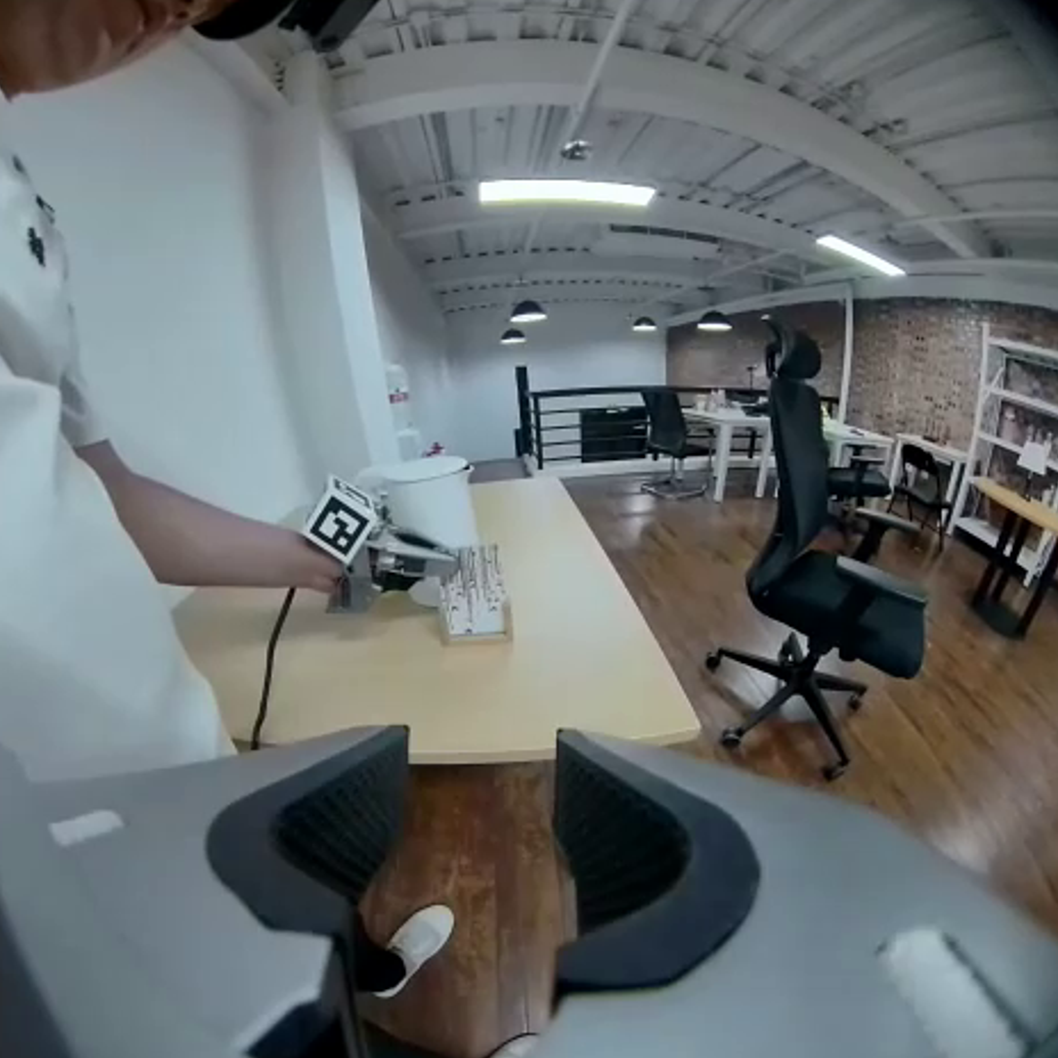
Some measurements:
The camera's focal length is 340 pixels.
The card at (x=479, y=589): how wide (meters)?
0.086
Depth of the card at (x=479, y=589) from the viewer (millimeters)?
460
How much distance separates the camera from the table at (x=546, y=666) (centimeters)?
42.3
